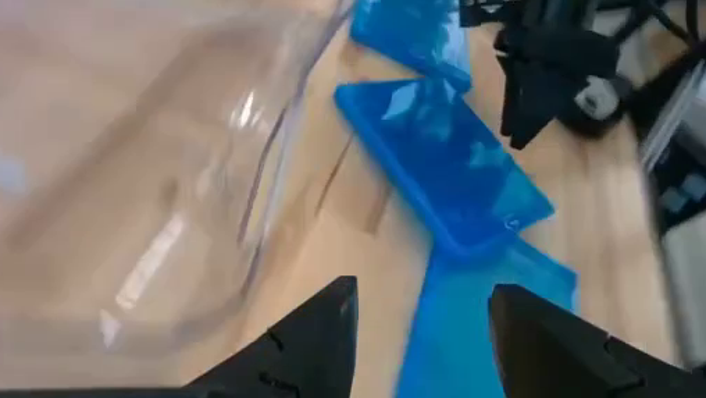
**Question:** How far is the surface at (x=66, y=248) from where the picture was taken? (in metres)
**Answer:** Approximately 0.234 metres.

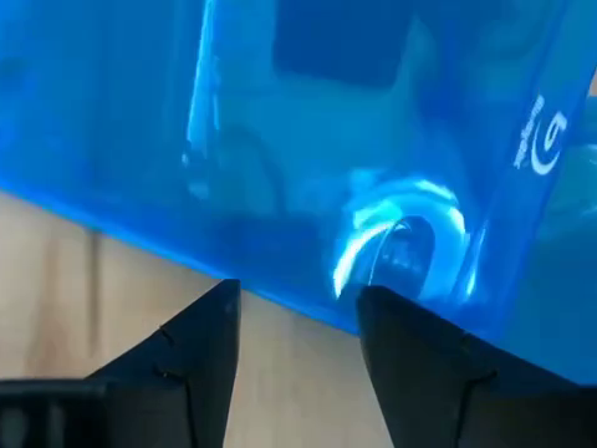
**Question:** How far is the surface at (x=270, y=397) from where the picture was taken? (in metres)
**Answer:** Approximately 0.134 metres.

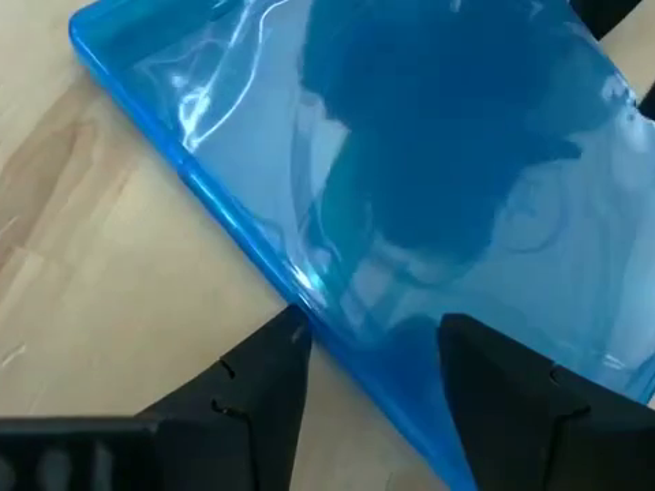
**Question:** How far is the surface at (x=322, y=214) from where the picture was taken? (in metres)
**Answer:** Approximately 0.110 metres.

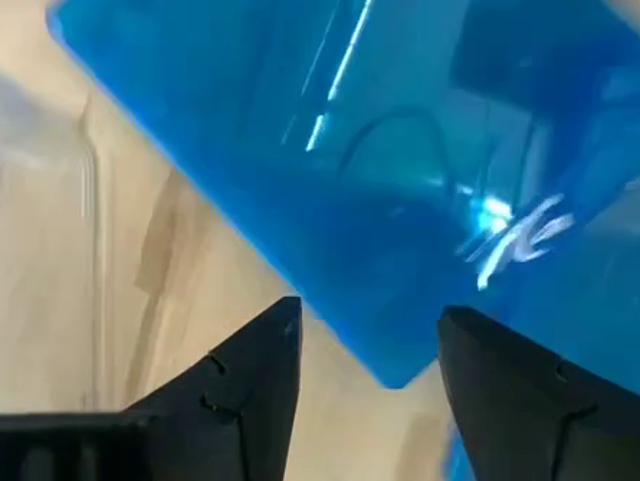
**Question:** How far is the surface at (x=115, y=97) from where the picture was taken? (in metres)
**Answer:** Approximately 0.182 metres.

